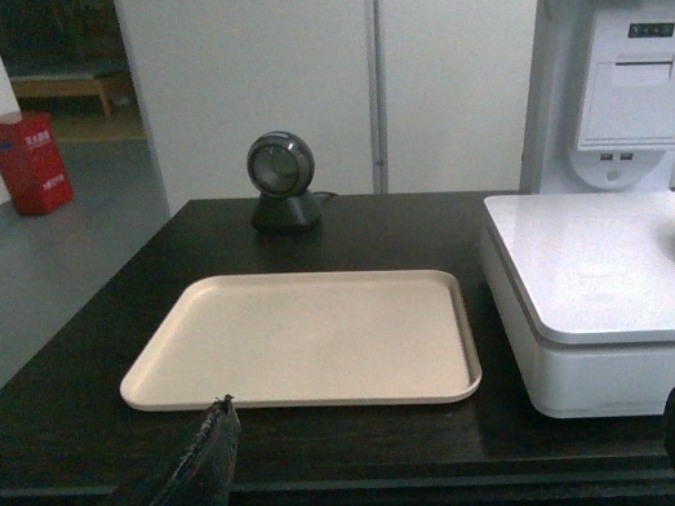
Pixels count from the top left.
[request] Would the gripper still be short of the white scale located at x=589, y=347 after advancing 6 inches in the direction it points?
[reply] yes
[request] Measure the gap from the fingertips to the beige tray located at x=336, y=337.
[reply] roughly 41.4 centimetres
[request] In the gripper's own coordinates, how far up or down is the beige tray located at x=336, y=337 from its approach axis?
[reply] down by 21.7 centimetres
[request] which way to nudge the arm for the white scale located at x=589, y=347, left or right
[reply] right
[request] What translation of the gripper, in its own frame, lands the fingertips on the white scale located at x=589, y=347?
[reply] right by 12.1 centimetres, down by 13.9 centimetres and forward by 21.9 centimetres
